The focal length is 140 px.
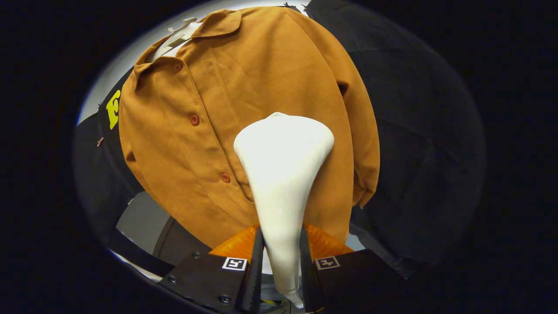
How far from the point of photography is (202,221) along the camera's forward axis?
219 millimetres

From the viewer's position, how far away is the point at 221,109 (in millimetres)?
145

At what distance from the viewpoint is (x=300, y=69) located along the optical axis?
0.409ft

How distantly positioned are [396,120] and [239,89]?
1.982 ft

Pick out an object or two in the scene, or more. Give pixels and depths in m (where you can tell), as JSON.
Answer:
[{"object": "pale wall", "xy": [127, 56]}, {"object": "mustard-brown button-up shirt", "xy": [209, 131], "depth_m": 0.154}, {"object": "white garment steamer", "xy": [280, 175]}, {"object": "white hanger", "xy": [181, 32]}]

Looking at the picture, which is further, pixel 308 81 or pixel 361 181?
pixel 361 181

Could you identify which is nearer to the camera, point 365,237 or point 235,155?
point 235,155

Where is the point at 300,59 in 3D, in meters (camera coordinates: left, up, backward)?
(-0.021, 0.134, -0.119)

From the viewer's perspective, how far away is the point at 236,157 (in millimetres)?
172

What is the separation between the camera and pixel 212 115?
148 millimetres

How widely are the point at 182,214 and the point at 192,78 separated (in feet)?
0.89

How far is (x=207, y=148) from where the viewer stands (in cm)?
16.5

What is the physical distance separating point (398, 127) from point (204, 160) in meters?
0.66

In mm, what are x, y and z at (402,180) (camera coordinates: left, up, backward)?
(-551, -92, -475)

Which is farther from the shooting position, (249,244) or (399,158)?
(399,158)

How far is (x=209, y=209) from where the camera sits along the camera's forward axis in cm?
21.4

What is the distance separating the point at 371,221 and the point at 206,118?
102.1 cm

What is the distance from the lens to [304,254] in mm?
77
